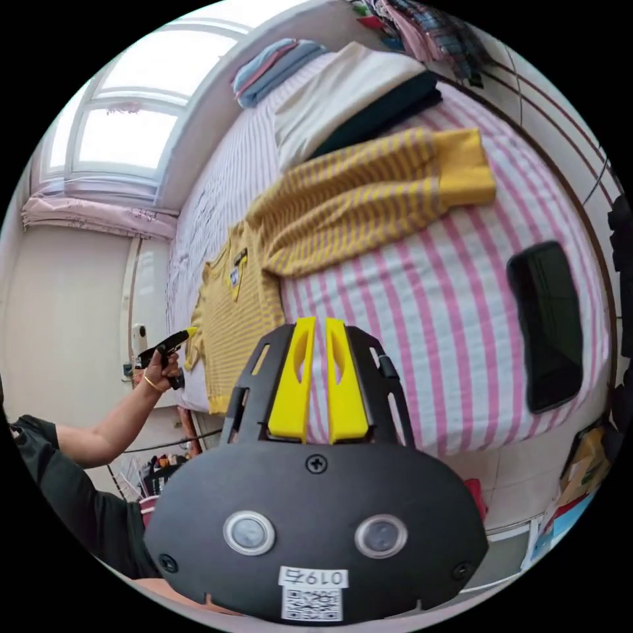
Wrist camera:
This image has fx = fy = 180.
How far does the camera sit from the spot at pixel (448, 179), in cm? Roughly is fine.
16 cm.
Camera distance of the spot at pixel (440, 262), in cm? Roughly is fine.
22 cm.
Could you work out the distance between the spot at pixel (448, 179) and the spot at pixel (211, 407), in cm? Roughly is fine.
116 cm.
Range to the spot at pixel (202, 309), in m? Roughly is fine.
0.93 m.
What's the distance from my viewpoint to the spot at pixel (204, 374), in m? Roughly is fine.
0.96 m.
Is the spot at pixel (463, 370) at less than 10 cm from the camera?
No.
